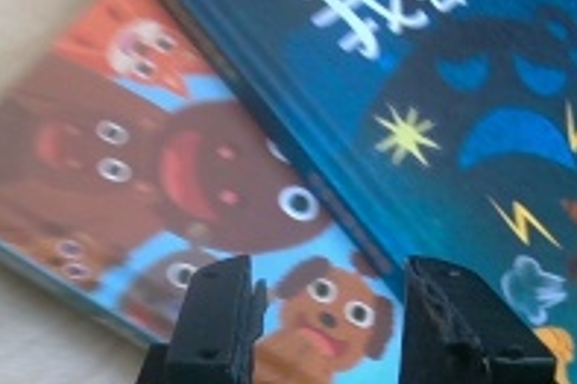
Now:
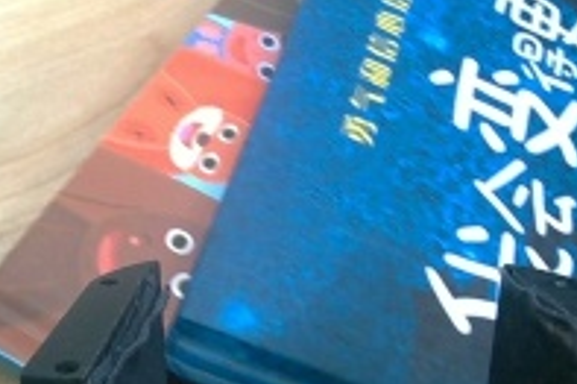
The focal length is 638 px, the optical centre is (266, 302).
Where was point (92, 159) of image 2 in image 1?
[40, 61]
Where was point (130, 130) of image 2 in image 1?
[74, 37]
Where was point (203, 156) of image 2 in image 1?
[139, 63]
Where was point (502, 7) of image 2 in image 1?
out of view
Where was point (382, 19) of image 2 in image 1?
out of view
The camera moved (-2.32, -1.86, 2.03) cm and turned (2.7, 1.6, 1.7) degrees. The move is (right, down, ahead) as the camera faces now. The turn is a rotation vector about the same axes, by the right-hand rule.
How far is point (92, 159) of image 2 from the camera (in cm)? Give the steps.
In image 1: (40, 61)
Lens distortion: small
With the camera's turn undone = (40, 61) rotated by (-2.7, -1.6, -1.7) degrees = (17, 99)
Shift in x = 17 - 92 = -75 px
Pixels from centre = 17 - 266 = -249 px
Depth = (focal length * move right - pixels from centre * move ahead) / shift = (638 * (-2.32) - (-249) * 2.03) / (-75) = (-1480.16 - (-505.47)) / (-75) = -974.69 / (-75) = 13.0 cm
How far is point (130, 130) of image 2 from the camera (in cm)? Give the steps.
In image 1: (74, 37)
Lens distortion: small
With the camera's turn undone = (74, 37) rotated by (-2.7, -1.6, -1.7) degrees = (51, 75)
Shift in x = 51 - 130 = -79 px
Pixels from centre = 51 - 266 = -215 px
Depth = (focal length * move right - pixels from centre * move ahead) / shift = (638 * (-2.32) - (-215) * 2.03) / (-79) = (-1480.16 - (-436.45)) / (-79) = -1043.71 / (-79) = 13.2 cm
